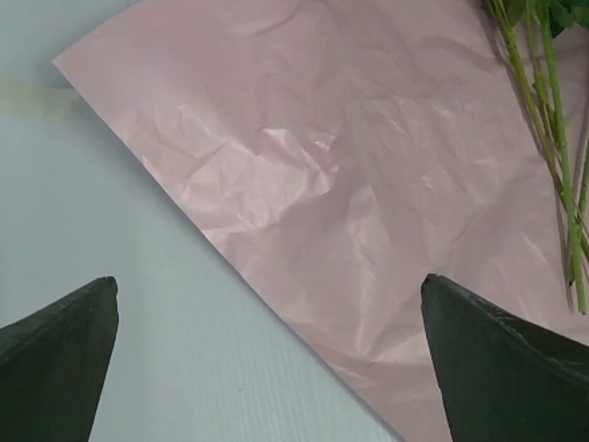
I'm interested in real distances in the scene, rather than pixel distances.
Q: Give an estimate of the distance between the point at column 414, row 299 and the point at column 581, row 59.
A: 252 mm
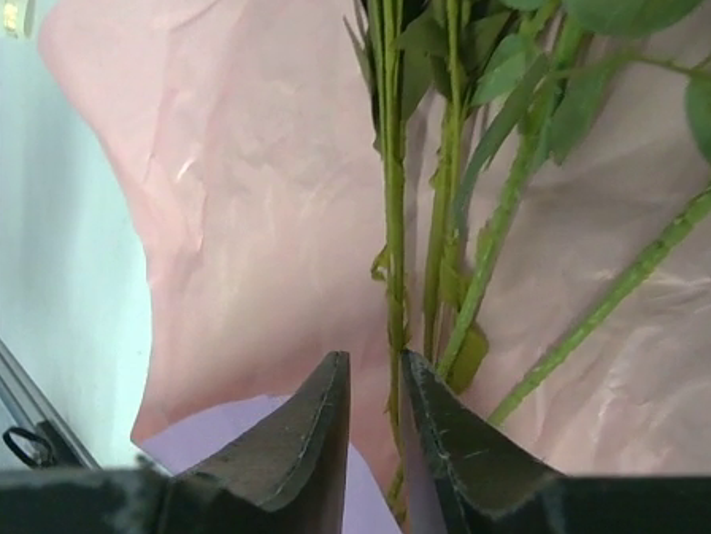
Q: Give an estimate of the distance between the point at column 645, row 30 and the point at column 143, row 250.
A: 343 mm
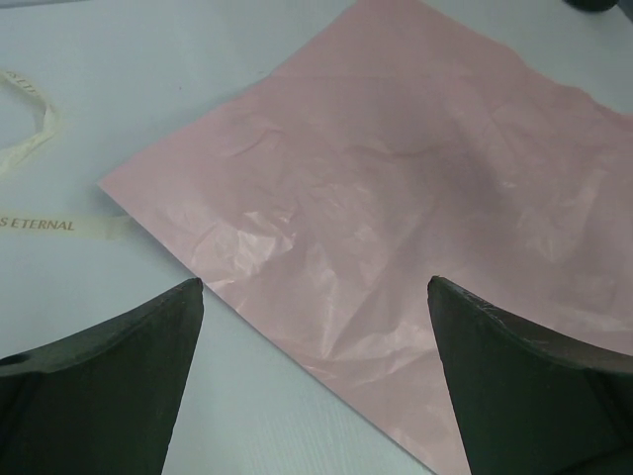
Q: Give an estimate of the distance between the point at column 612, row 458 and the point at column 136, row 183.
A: 381 mm
